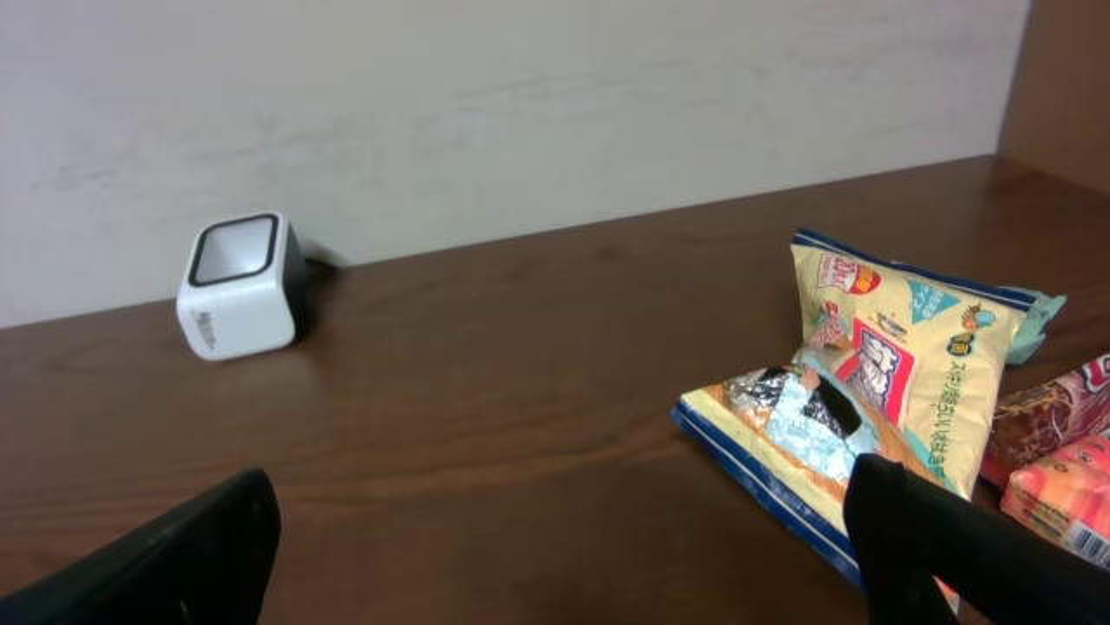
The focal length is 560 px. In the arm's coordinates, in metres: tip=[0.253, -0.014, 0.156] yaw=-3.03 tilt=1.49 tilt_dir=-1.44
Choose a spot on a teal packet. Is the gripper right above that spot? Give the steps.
Teal packet: pixel (1046, 306)
Where the gripper would land: below the image
Gap right in the image ≈ 0.285 m
Gap up in the image ≈ 0.239 m
Image right, in the arm's axes = (cos(yaw), sin(yaw)) = (cos(-3.03), sin(-3.03)) = (-0.994, -0.111)
Image up, in the arm's axes = (-sin(yaw), cos(yaw)) = (0.111, -0.994)
Move = gap right × image right + gap up × image up = 0.285 × (-0.994, -0.111) + 0.239 × (0.111, -0.994) = (-0.257, -0.269) m
Target = tip + move = (0.253, -0.014) + (-0.257, -0.269) = (-0.004, -0.283) m
Distance to move = √((-0.257)² + (-0.269)²) = 0.372 m
Lined up (within 0.02 m)? 0.372 ≥ 0.02, so no
